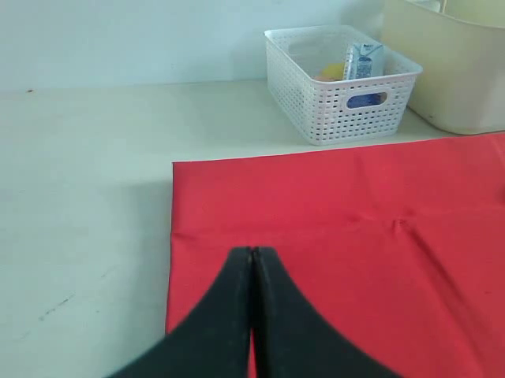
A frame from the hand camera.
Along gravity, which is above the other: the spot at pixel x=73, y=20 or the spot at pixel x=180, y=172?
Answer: the spot at pixel x=73, y=20
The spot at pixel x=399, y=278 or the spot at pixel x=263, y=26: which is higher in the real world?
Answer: the spot at pixel x=263, y=26
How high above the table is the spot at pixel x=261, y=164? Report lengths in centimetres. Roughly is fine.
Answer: ~2 cm
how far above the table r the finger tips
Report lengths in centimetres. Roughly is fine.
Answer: ~17 cm
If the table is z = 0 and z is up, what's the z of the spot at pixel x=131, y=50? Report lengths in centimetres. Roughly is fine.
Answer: ~6 cm
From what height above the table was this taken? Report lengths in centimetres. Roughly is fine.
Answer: ~26 cm
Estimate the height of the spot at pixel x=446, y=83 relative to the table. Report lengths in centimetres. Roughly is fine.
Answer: ~7 cm
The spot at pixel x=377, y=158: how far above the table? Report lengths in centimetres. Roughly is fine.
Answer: ~2 cm
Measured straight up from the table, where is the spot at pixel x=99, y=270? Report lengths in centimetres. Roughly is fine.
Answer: ~0 cm
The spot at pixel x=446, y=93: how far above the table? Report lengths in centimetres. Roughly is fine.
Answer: ~6 cm
